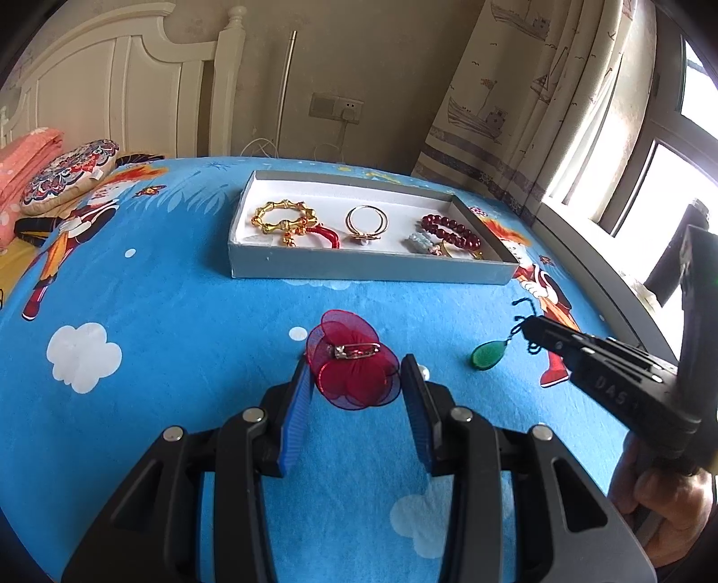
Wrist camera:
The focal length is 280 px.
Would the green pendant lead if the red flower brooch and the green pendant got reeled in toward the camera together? no
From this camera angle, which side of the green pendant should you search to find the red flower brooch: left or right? left
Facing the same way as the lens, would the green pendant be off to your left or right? right
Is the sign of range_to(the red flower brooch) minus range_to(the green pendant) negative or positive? negative
